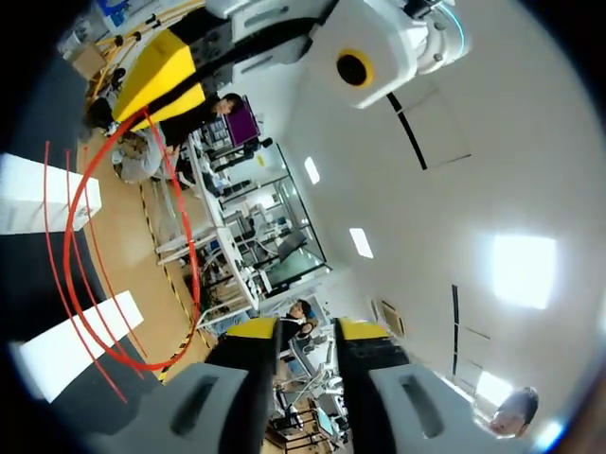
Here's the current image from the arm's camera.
Query: Which one is closer up, the surface at (391, 189) or the surface at (305, 284)?
Result: the surface at (391, 189)
Query: Would the surface at (446, 178) be more than 0.8 metres from the camera in this shot?
Result: yes
Query: Would you say the surface at (357, 251) lies more than 1.7 metres from where the camera is?
Result: yes
Query: Give the depth of the surface at (393, 301) relative to the camera. A rough figure will do.
Result: 3.3 metres
Query: Estimate how far from the lens the surface at (166, 233) is. A rough figure will do.
Result: 1.9 metres
Query: How far away does the surface at (418, 222) sit from the point where this was shot? A rough figure will do.
Result: 2.0 metres
